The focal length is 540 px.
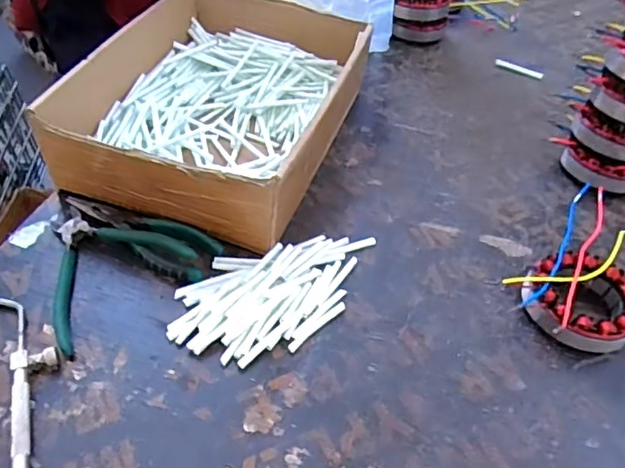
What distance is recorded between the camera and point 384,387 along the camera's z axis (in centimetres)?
40.7

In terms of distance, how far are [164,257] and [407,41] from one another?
0.510 meters

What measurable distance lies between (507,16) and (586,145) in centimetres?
35.8

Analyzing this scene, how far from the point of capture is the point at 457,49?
2.552 feet

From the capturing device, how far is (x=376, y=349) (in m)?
0.428

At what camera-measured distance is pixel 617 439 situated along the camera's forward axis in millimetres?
399

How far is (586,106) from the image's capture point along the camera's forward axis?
22.80 inches

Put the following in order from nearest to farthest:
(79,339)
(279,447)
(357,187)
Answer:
(279,447)
(79,339)
(357,187)

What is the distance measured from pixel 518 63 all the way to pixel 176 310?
0.593m

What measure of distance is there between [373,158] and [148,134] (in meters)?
0.242

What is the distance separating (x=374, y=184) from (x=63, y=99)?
315 millimetres

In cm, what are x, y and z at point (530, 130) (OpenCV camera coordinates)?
(25.7, -12.3, 66.2)

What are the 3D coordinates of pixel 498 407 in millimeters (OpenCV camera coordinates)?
(136, 128, 406)

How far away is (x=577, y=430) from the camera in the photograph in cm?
40.0

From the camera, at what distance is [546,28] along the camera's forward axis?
0.846 meters

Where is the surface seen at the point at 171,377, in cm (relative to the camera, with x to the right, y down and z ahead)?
(-10.6, 10.8, 39.5)

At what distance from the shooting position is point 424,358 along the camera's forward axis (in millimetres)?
428

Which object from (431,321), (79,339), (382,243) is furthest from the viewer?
(382,243)

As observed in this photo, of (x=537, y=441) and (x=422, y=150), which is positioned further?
(x=422, y=150)

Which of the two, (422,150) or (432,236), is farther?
(422,150)

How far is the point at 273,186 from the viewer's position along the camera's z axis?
42.5 centimetres

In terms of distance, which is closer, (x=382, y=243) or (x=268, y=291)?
(x=268, y=291)

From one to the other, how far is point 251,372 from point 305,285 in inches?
3.52
